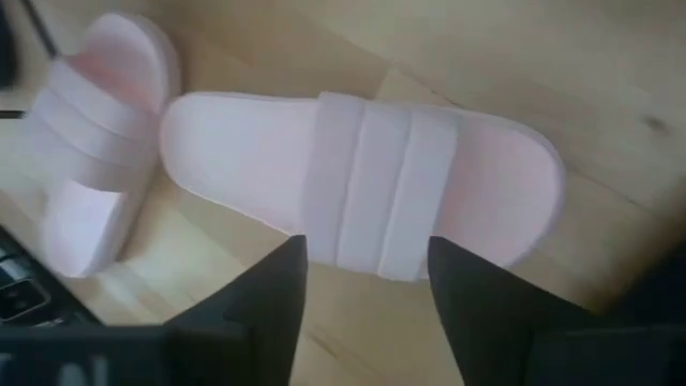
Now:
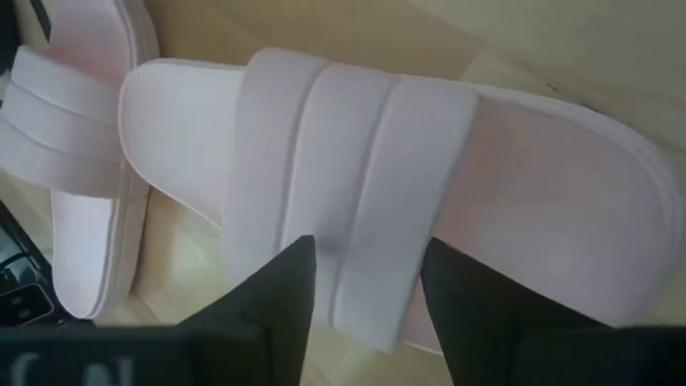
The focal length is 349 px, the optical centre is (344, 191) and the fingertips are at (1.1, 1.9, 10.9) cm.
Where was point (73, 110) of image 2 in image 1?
[110, 130]
